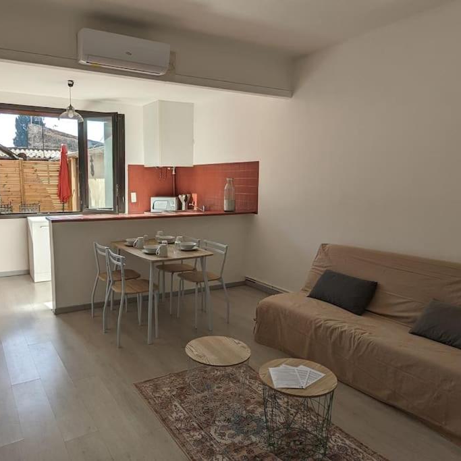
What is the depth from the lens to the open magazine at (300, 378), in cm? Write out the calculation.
Edge pixels: (269, 374), (324, 375)
True size across the line of sight ≈ 27.7 cm
Size in the image = √((324 − 269)² + (375 − 374)²) = 55 px
Focal length ≈ 390 px
Depth = focal length × true size ÷ size in the image = 390 × 27.7 ÷ 55 = 196.4 cm
